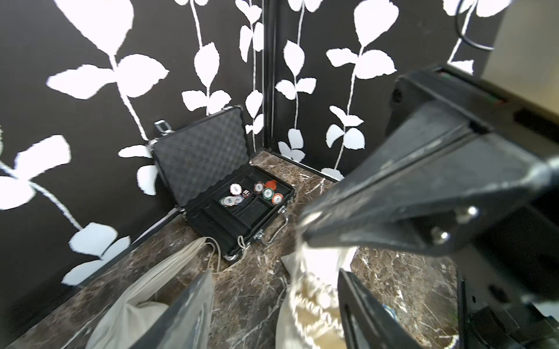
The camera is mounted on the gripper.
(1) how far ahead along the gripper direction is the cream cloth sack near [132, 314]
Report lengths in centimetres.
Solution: The cream cloth sack near [132, 314]: 11.2 centimetres.
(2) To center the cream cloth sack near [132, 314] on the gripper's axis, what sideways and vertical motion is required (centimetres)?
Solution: It's 21.8 centimetres left and 23.4 centimetres down in the gripper's frame.
